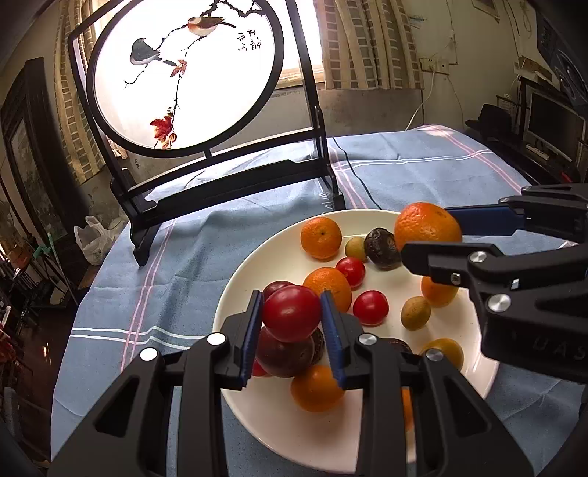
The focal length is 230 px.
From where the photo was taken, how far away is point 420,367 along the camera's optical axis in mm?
62

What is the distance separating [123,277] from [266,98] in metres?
0.361

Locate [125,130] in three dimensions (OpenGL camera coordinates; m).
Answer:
(-0.246, 0.166, -0.239)

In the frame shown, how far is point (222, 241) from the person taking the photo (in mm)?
318

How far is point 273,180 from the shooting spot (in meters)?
0.348

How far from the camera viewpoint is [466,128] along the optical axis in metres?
0.845

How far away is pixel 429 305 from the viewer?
0.157 m

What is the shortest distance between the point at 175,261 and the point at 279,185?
0.652 ft

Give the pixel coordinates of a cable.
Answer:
(352, 169)

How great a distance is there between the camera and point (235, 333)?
0.085 metres

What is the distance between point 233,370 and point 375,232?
0.190 m

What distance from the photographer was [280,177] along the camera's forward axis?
34.7 centimetres

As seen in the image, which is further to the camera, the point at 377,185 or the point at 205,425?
the point at 377,185

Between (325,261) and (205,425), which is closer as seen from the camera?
(205,425)

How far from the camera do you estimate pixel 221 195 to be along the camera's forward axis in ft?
1.151

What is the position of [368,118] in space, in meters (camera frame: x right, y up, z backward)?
(0.362, 0.574, -0.897)

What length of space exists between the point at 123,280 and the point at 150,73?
1.058 feet

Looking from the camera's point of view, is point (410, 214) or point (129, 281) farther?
point (129, 281)
